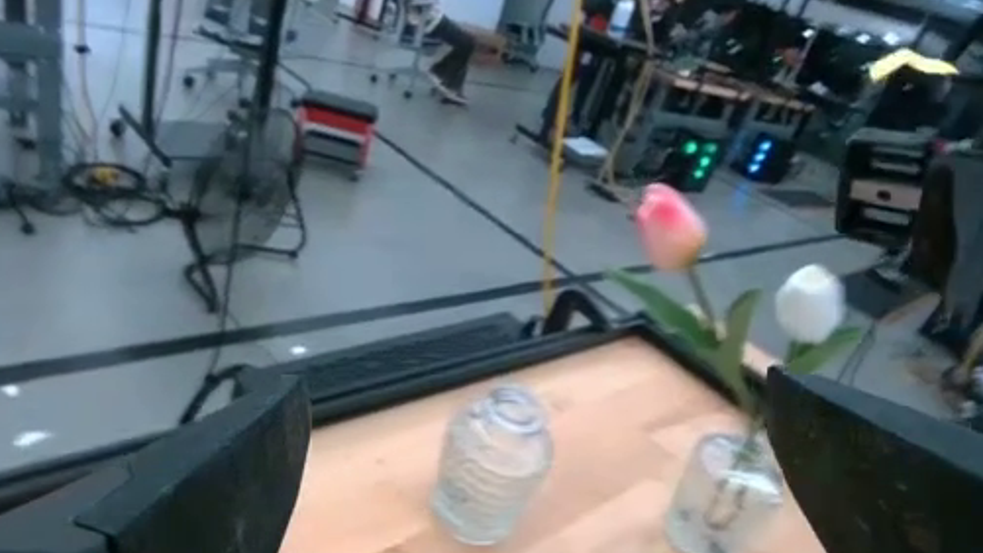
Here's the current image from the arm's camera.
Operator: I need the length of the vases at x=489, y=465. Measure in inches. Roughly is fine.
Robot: 4
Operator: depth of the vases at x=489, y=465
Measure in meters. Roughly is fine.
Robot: 0.40
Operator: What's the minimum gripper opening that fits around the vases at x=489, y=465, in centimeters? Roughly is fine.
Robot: 7
